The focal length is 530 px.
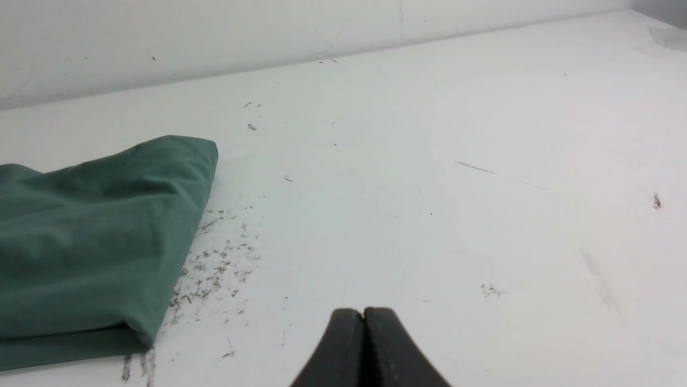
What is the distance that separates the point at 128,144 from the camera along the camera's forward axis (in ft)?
1.861

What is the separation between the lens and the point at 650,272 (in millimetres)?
319

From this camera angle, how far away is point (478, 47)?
704 mm

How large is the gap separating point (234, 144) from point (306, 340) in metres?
0.286

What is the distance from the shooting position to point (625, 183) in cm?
40.2

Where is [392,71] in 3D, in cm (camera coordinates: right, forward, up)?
(6.1, 66.7, 15.1)

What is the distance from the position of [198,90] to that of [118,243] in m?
0.382

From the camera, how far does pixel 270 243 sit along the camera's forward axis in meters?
0.383

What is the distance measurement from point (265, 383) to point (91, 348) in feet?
0.373

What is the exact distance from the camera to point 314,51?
753mm

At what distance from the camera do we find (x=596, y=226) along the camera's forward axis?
1.195 feet

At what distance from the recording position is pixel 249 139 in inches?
21.49

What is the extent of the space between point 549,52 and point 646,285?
1.363 ft

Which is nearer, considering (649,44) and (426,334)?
(426,334)

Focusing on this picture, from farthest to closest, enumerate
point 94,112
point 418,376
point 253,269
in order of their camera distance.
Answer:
point 94,112
point 253,269
point 418,376

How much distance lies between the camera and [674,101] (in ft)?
1.645

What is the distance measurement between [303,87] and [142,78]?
9.76 inches

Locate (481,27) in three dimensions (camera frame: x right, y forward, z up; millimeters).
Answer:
(194, 757, 233)

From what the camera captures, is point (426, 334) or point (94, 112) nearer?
point (426, 334)

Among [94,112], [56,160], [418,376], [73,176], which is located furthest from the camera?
[94,112]

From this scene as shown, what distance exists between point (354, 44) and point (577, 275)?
1.692ft

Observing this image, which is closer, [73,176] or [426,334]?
[426,334]

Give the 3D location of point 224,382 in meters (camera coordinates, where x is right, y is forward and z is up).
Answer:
(-0.063, 0.279, -0.100)
